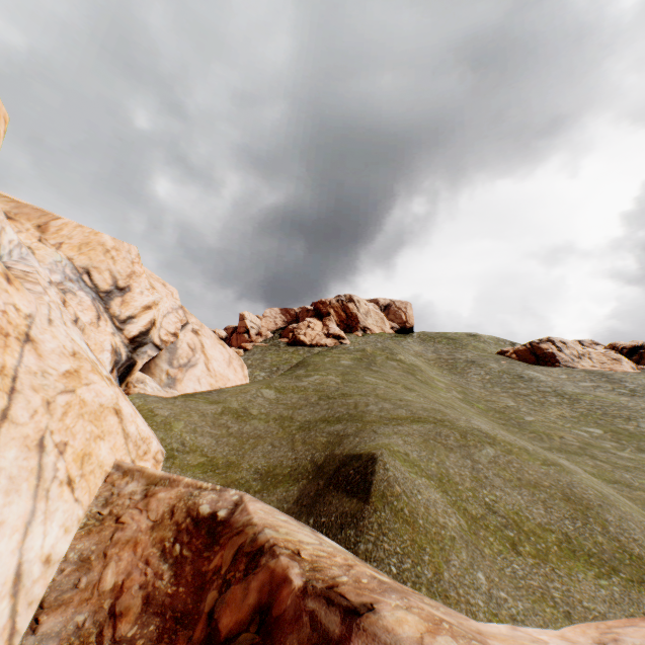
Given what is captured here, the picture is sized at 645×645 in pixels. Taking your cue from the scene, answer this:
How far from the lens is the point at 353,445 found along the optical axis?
9.30 m

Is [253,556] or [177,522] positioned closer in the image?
[253,556]

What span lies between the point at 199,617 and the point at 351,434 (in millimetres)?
6442

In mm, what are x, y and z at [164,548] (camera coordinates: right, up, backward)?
(-2610, -3743, -5332)

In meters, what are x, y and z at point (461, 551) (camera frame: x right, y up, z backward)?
(2.34, -3.88, -5.47)

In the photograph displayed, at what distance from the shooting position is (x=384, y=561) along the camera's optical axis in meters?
5.13

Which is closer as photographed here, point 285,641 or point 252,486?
point 285,641

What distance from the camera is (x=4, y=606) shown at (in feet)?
13.5

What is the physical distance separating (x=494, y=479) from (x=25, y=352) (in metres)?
10.2

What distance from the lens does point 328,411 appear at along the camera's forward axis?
13.2m

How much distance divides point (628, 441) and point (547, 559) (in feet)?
61.9

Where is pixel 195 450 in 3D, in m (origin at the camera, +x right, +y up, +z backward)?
(-4.13, -4.19, -10.54)

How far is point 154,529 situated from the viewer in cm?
571

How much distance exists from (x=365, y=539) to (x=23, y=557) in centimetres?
505

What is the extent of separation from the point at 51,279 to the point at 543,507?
47.8ft

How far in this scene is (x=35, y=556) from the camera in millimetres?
4752

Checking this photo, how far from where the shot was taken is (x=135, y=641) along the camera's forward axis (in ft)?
13.5

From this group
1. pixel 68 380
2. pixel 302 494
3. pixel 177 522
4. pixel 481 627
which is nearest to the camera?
pixel 481 627

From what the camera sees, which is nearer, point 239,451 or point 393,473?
point 393,473

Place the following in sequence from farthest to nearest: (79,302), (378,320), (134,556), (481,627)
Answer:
(378,320) > (79,302) > (134,556) > (481,627)

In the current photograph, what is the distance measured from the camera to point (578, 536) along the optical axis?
21.0 ft

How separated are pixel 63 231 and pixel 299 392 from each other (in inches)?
476

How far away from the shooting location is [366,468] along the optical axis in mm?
7063
